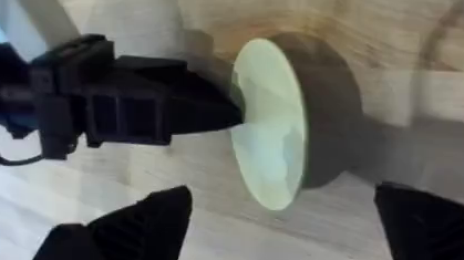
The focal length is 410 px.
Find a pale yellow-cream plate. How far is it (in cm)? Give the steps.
Location: (269, 141)
Endpoints: (267, 40), (271, 209)
Size in pixels = sqrt((271 - 267)^2 + (209 - 40)^2) = 169 px
Actual size ≈ 11.2 cm
Distance = focal length * actual size / size in pixels = 410 * 11.2 / 169 = 27.2 cm
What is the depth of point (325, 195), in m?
0.296
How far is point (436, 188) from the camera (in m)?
0.248
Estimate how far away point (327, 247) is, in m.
0.309
